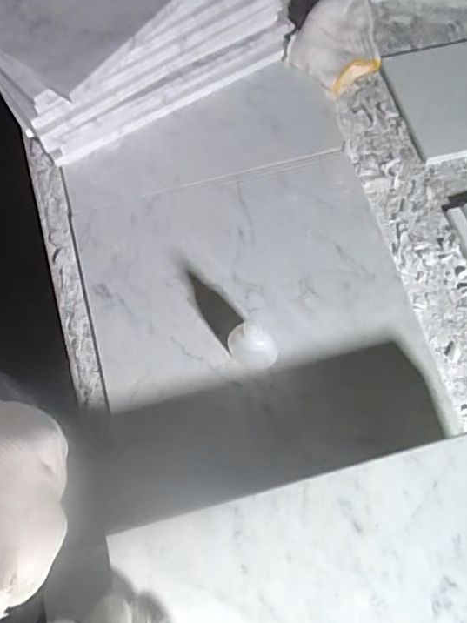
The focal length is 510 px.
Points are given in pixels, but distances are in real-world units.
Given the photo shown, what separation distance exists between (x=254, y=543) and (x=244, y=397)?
163 millimetres

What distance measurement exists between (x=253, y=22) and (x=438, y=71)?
0.738 feet

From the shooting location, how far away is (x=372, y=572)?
31.2 centimetres

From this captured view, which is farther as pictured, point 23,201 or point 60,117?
point 23,201

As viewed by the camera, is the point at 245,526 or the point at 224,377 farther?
the point at 224,377

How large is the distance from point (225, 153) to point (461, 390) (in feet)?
1.167

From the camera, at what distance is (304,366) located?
1.550 feet

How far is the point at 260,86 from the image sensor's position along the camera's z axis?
0.616 meters

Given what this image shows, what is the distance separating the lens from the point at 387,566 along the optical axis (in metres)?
0.313

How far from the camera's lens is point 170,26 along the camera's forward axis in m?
0.559

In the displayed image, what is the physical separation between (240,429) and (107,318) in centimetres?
16.9

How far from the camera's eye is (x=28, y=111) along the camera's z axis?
53.8cm

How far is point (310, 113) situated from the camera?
0.601 metres

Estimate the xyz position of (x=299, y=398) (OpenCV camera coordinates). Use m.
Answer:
(0.062, 0.082, 0.462)

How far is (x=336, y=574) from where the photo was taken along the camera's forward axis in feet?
1.024

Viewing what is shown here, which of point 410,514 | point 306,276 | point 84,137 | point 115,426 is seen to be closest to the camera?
point 410,514

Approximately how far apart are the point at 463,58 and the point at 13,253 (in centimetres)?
158.2

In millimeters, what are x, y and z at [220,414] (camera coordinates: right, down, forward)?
(-11, 97, 464)

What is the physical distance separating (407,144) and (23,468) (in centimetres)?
52.3

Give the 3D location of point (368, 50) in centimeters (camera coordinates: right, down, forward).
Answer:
(16.0, -30.1, 61.3)

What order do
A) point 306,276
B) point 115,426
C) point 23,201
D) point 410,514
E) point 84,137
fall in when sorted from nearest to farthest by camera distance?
point 410,514 → point 115,426 → point 306,276 → point 84,137 → point 23,201

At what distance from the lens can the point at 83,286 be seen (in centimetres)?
51.8

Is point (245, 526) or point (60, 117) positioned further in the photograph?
point (60, 117)
